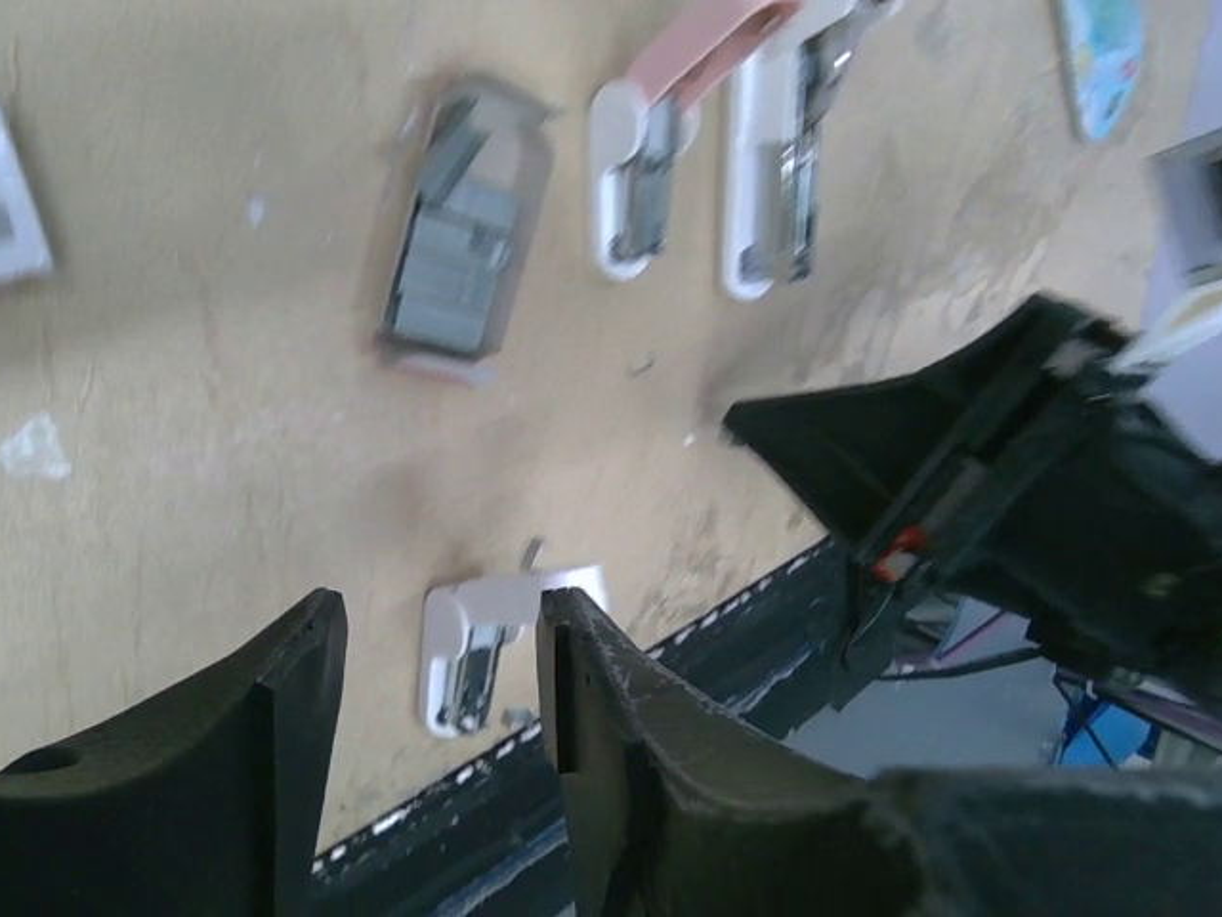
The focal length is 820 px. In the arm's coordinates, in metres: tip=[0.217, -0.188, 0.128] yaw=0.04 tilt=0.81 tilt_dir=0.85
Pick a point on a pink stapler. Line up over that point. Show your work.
Pink stapler: at (642, 109)
Where the gripper would land: (231, 459)
Error right in the picture ≈ 0.131 m
Error up in the picture ≈ 0.103 m
Picture right, in the arm's axes = (cos(yaw), sin(yaw)) = (cos(0.04), sin(0.04)) = (0.999, 0.040)
Picture up, in the arm's axes = (-sin(yaw), cos(yaw)) = (-0.040, 0.999)
Move = error right × picture right + error up × picture up = 0.131 × (0.999, 0.040) + 0.103 × (-0.040, 0.999) = (0.127, 0.108) m
New position = tip + move = (0.217, -0.188) + (0.127, 0.108) = (0.344, -0.080) m
Distance to move = √(0.127² + 0.108²) = 0.167 m
Lined up already (within 0.02 m)? 0.167 ≥ 0.02, so no
